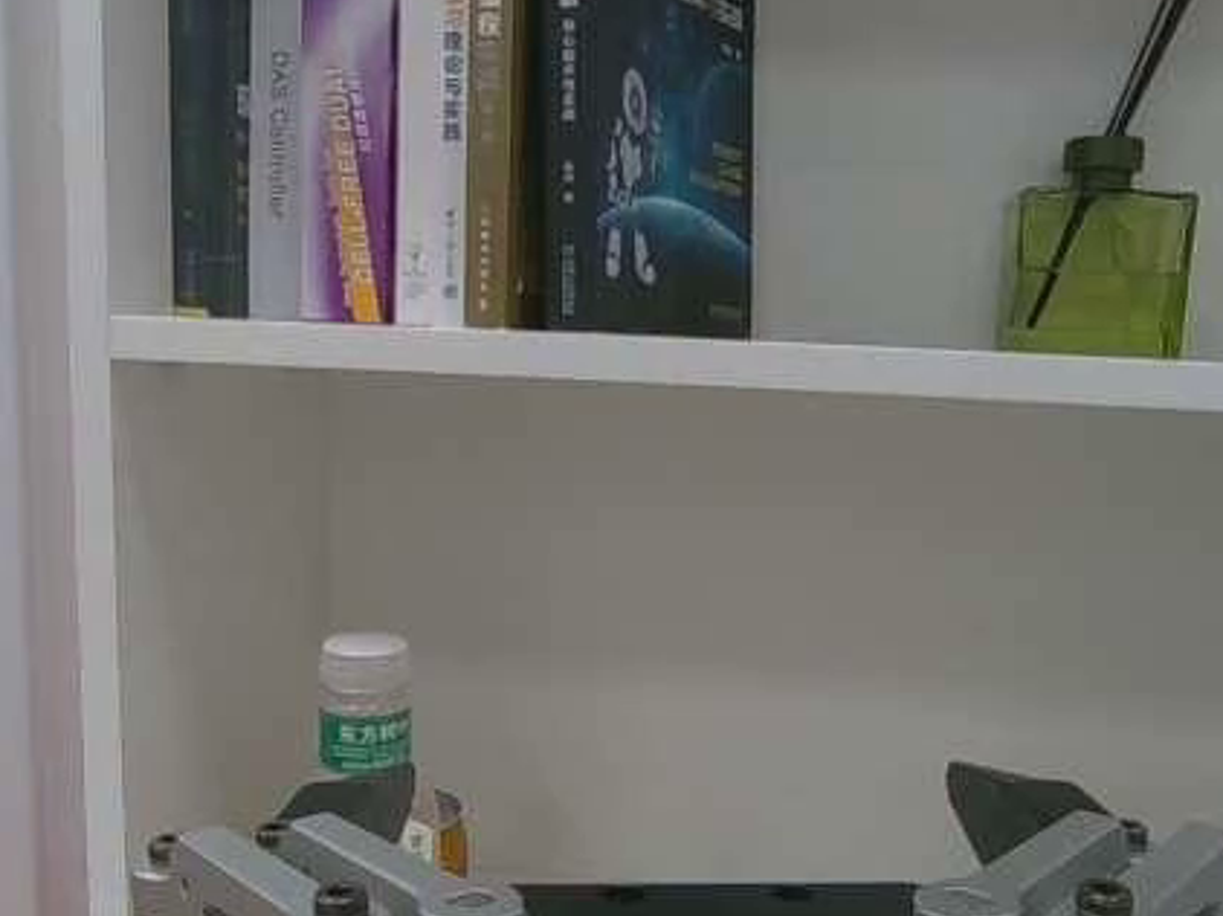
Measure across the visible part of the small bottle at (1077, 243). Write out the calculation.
Real span ≈ 8.8 cm
Opposite edges: (1016, 237), (1192, 256)
Apparent span = √((1192 - 1016)² + (256 - 237)²) = 177 px
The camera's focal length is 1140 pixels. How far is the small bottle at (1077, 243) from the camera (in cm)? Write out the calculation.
Distance from the camera = focal length × real span / apparent span = 1140 × 8.8 / 177 = 56.7 cm
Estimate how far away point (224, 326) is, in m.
0.436
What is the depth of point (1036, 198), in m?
0.584
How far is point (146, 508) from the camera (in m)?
0.483
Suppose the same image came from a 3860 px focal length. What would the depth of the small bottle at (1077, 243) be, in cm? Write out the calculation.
Distance from the camera = focal length × real span / apparent span = 3860 × 8.8 / 177 = 191.9 cm
